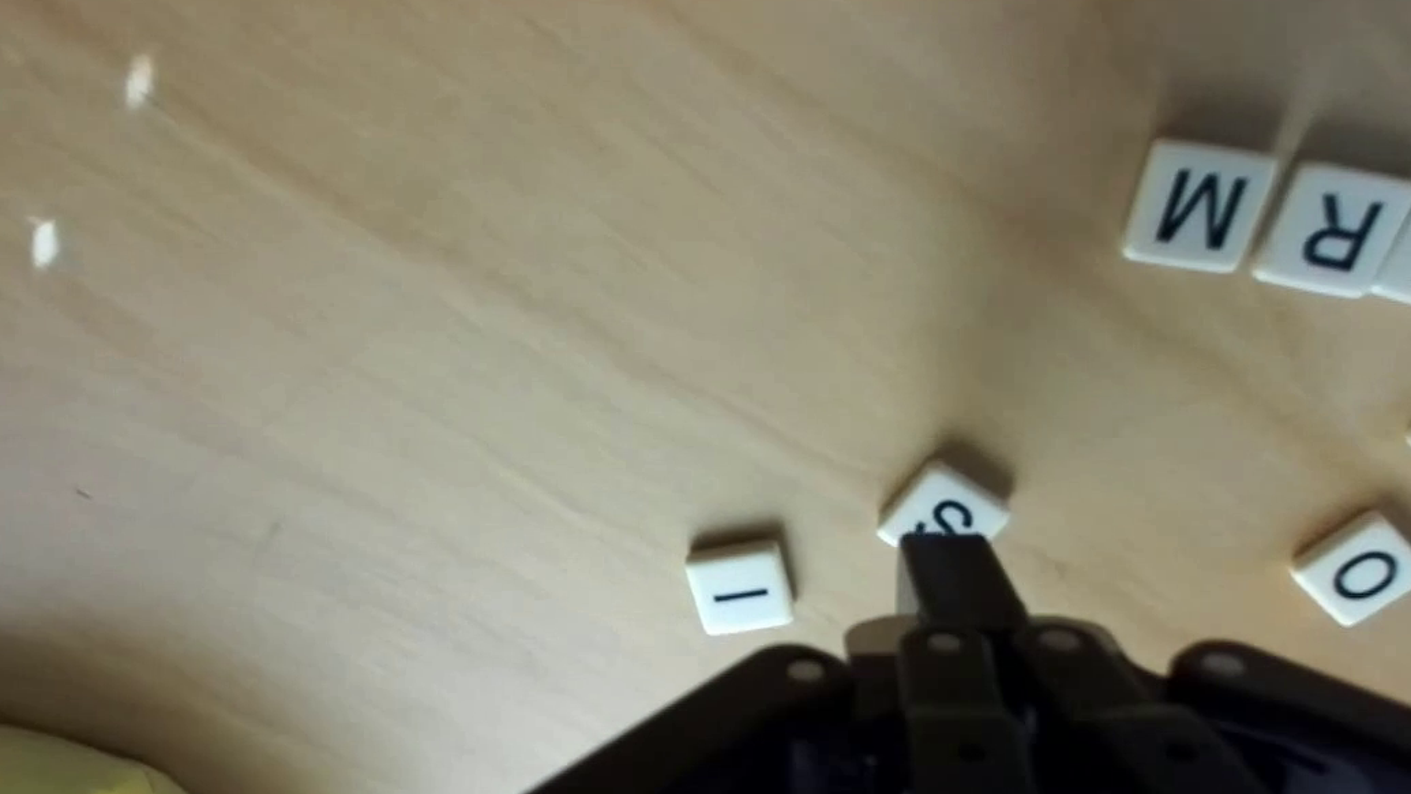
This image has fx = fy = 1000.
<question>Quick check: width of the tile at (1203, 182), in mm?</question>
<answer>19 millimeters</answer>
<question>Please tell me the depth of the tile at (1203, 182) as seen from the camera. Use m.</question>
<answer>0.153 meters</answer>
